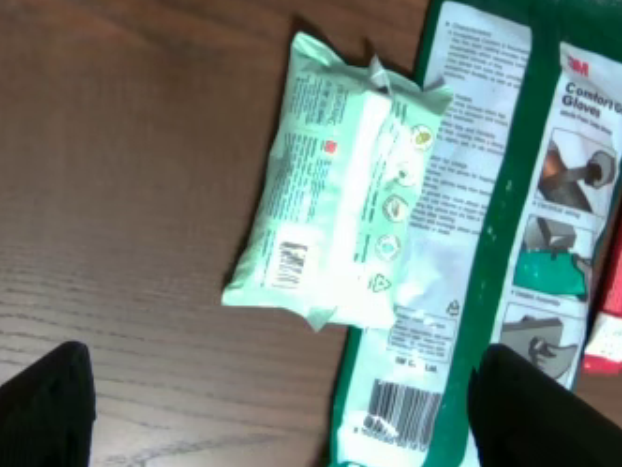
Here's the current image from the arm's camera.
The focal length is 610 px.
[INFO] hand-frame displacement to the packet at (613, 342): Right by 18.9 cm / down by 16.8 cm / forward by 19.2 cm.
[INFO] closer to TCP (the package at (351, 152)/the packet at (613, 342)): The package.
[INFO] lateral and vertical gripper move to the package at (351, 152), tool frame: Right by 3.3 cm / down by 4.6 cm.
